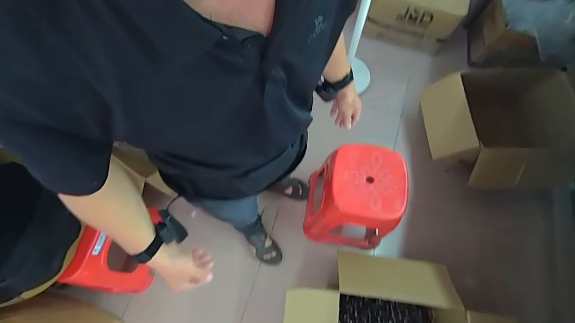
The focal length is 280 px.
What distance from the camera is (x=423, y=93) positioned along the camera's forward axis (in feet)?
4.859

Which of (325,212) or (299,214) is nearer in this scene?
(325,212)

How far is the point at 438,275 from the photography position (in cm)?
109.3

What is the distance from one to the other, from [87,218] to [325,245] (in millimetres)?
1045

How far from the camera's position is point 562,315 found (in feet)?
3.998

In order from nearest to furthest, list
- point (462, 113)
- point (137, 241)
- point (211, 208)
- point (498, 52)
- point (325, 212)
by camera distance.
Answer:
point (137, 241), point (211, 208), point (325, 212), point (462, 113), point (498, 52)

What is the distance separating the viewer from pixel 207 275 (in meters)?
0.579

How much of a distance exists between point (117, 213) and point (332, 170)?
2.315 ft

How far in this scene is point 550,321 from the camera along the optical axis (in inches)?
48.76

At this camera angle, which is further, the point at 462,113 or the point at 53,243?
the point at 462,113

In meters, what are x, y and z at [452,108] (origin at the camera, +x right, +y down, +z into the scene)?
(0.769, -0.247, 1.298)

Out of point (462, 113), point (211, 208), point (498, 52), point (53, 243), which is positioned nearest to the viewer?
point (211, 208)

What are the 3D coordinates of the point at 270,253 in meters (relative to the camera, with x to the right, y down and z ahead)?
(-0.078, 0.423, 1.281)

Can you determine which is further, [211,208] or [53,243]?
[53,243]

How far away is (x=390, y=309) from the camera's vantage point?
109.5cm

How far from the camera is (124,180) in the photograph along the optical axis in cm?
46.5

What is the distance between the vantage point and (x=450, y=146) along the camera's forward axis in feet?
4.115

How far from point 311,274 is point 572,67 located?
1.636 metres

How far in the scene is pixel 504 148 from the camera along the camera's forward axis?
154.8 centimetres

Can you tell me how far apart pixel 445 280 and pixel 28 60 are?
4.229ft

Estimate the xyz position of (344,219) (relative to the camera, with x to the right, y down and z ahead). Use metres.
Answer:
(0.201, 0.202, 0.980)

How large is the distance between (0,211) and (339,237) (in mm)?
1127

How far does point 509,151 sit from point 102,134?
6.082 feet
